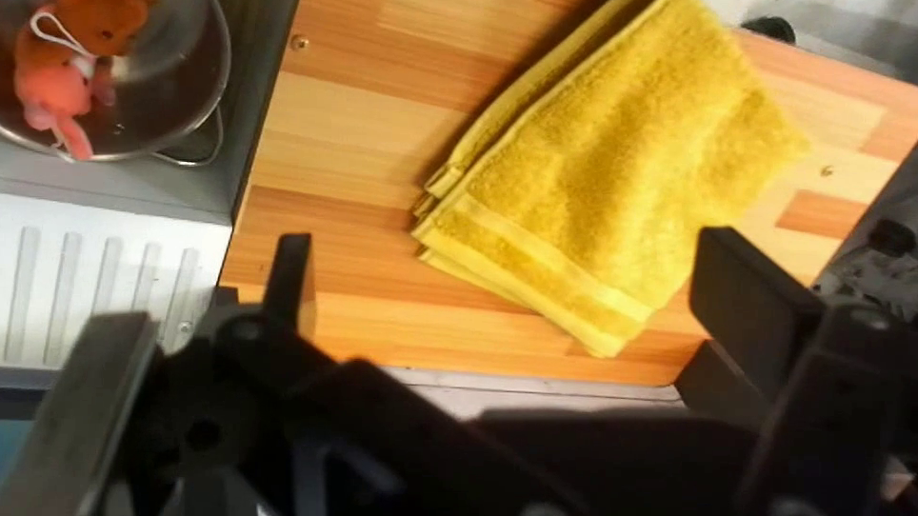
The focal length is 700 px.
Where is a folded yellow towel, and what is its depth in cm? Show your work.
Location: (603, 160)
Endpoints: (496, 294), (730, 37)
Size in pixels = sqrt((730 - 496)^2 + (294 - 37)^2) = 348 px
True size ≈ 17.9 cm
Depth = focal length * true size / size in pixels = 700 * 17.9 / 348 = 36.0 cm
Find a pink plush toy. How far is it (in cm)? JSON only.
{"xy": [53, 92], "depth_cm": 33.1}
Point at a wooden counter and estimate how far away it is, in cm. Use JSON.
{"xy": [364, 113], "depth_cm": 32.8}
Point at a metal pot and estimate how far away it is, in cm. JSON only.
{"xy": [219, 28], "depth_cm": 33.1}
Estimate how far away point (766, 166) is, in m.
0.384
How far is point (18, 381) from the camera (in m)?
0.336
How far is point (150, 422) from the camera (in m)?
0.095
